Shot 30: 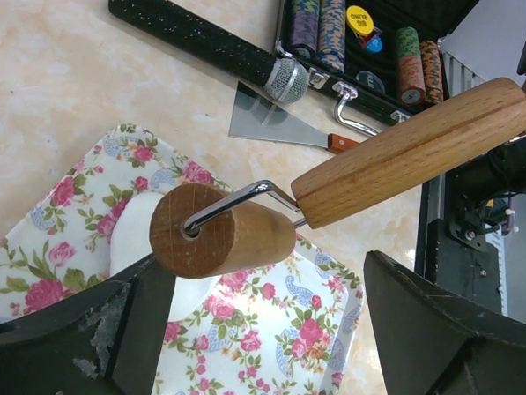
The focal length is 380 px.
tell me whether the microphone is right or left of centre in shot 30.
left
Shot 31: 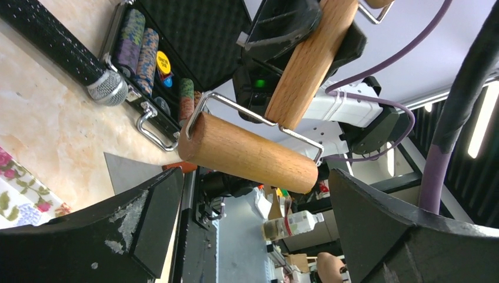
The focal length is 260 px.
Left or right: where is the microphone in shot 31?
left
